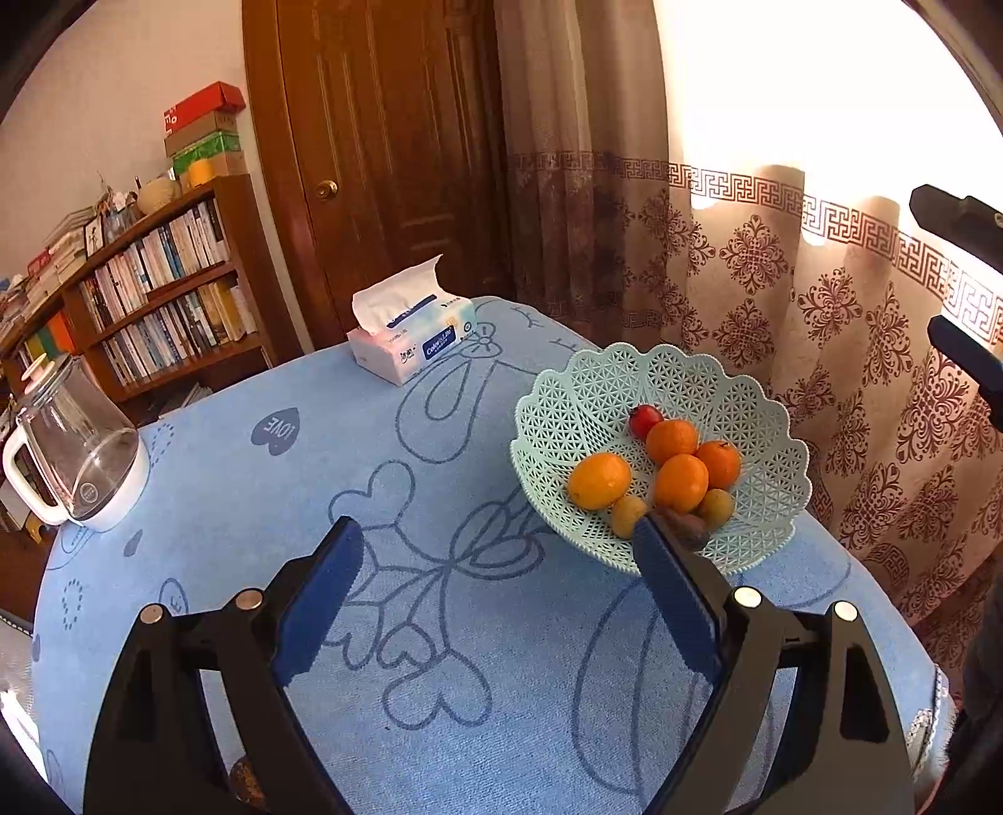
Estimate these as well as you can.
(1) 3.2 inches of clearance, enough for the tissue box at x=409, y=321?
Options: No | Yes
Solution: No
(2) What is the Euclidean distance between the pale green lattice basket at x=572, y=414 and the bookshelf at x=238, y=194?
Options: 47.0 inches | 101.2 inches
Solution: 47.0 inches
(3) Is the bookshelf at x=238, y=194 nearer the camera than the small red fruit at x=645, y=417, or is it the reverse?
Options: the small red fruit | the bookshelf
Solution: the small red fruit
